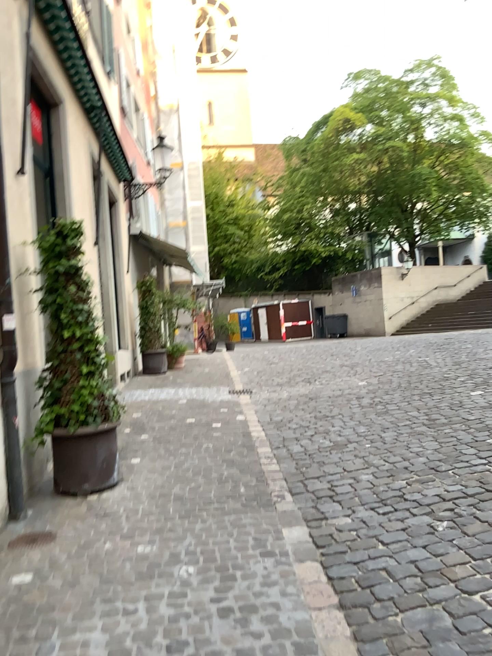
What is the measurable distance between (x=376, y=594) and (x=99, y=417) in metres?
2.56

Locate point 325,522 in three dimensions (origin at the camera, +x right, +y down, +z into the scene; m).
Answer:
(0.50, 1.24, 3.44)

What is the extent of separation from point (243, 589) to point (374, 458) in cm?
222

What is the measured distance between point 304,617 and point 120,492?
211cm

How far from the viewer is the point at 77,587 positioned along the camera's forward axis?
2803 mm

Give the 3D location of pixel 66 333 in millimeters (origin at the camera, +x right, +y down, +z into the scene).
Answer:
(-1430, 56, 4320)

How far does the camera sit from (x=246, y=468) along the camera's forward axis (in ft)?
15.1

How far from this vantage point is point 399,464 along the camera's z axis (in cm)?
442

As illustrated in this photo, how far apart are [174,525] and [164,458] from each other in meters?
1.46

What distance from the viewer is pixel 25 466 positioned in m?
4.34

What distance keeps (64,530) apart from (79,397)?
106 cm

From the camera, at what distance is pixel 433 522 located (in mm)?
3256

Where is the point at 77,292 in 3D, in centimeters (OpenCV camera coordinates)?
(-137, -27, 440)

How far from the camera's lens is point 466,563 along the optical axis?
9.02ft

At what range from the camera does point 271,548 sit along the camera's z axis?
312 centimetres

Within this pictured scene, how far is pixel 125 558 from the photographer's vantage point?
121 inches

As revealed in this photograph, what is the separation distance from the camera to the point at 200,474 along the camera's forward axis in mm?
4492
